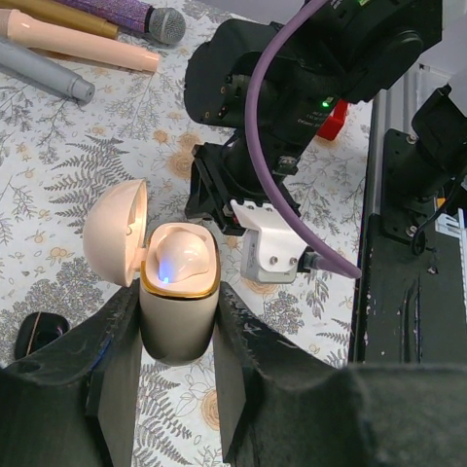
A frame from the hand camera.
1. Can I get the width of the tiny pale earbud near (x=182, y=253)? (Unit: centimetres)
1.4 centimetres
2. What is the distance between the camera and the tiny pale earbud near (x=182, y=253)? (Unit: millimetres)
114 millimetres
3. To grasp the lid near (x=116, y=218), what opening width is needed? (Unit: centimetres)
1.8 centimetres
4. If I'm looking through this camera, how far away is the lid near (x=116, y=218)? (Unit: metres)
0.113 metres
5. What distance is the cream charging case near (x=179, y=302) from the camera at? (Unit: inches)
4.3 inches
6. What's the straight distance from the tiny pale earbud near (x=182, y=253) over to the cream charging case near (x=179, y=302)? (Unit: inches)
0.5 inches
